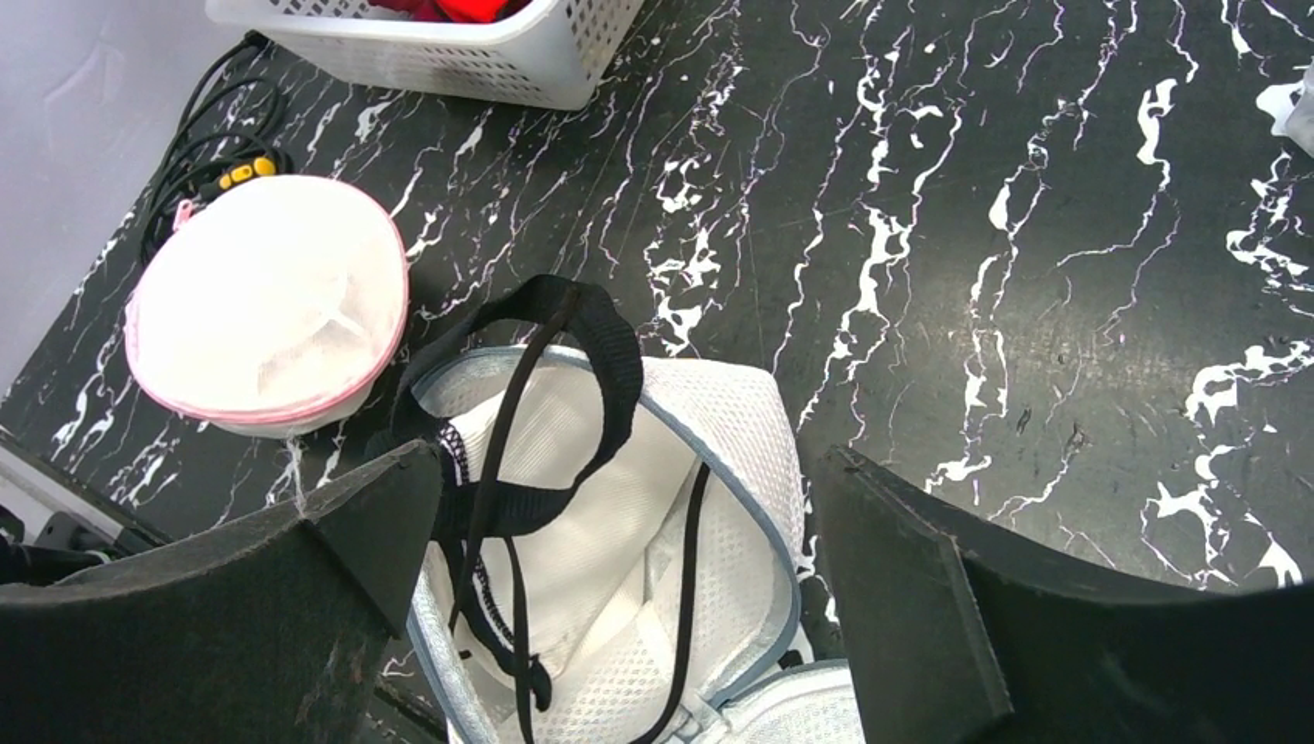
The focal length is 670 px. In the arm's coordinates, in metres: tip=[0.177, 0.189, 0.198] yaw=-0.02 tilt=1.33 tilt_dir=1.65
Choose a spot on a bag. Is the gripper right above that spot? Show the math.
Bag: at (605, 605)
Where the gripper would land: (759, 556)
Gap right in the image ≈ -0.067 m
Gap up in the image ≈ -0.014 m
Image right, in the arm's axes = (cos(yaw), sin(yaw)) = (cos(-0.02), sin(-0.02)) = (1.000, -0.020)
Image up, in the arm's axes = (-sin(yaw), cos(yaw)) = (0.020, 1.000)
Move = gap right * image right + gap up * image up = -0.067 * (1.000, -0.020) + (-0.014) * (0.020, 1.000) = (-0.067, -0.013) m
New position = tip + move = (0.177, 0.189) + (-0.067, -0.013) = (0.110, 0.176) m
Distance to move = sqrt((-0.067)^2 + (-0.013)^2) = 0.068 m
Lined up (within 0.02 m)? 0.068 >= 0.02, so no
